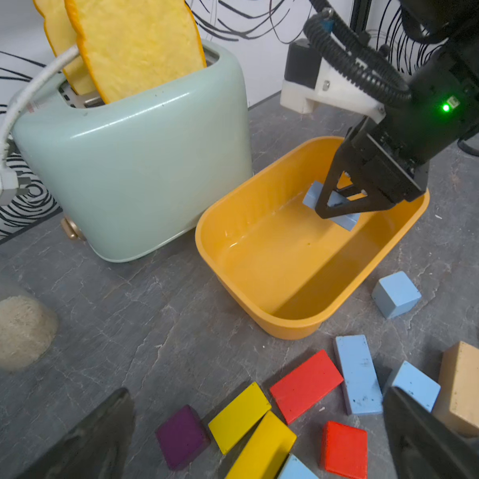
Going by the picture, should the blue brick at (362, 391) be shifted left or right to make it less off-centre? Answer: Left
Should the camera swing left or right to carry the blue brick at (362, 391) away from the centre of the view? Answer: Left
